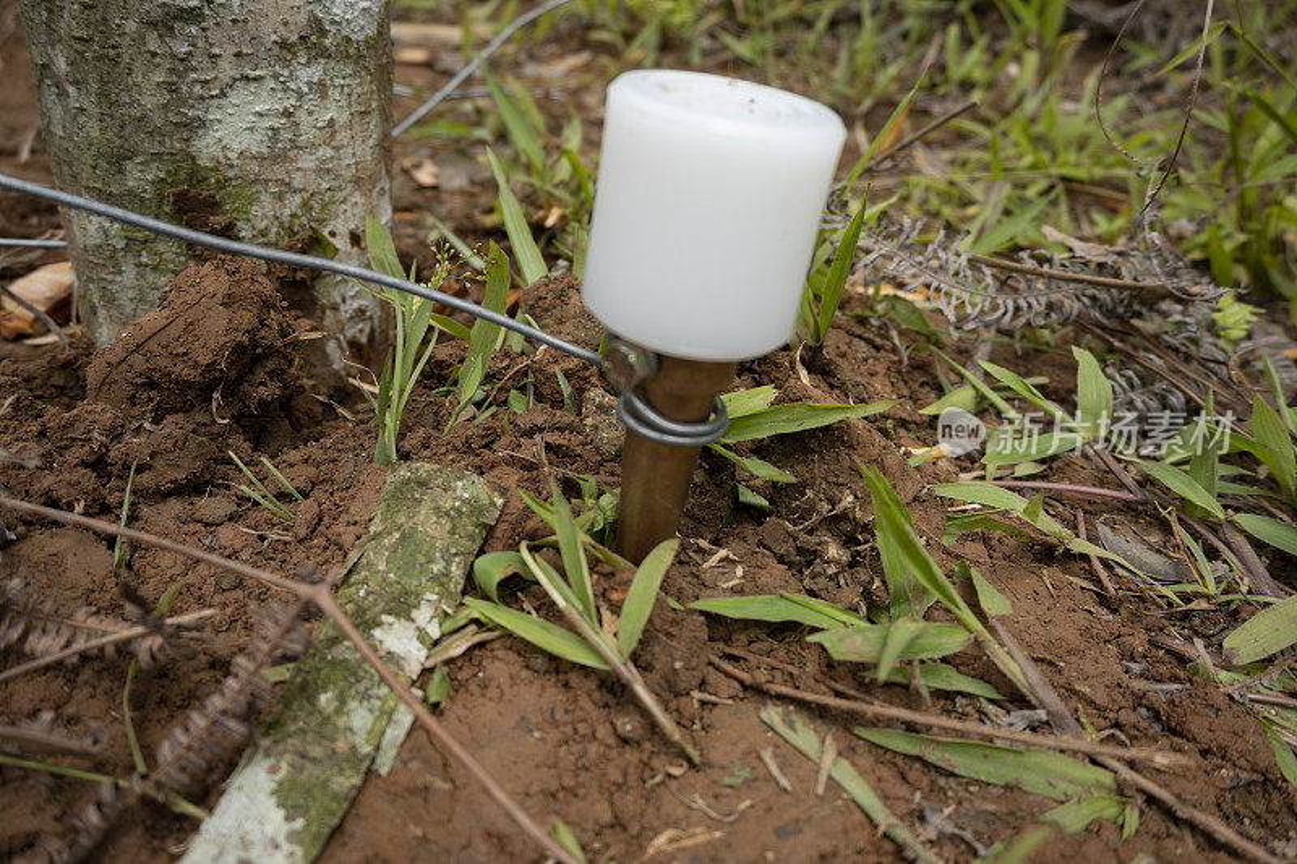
What is the depth value of the rusty metal rod, in metres?

0.316 m

how far away is the fallen branch seen at x=952, y=722 from the camera in this shot
(Unit: metres)

0.317 m

i need the depth for the wire loop
(Unit: metres)

0.304 m

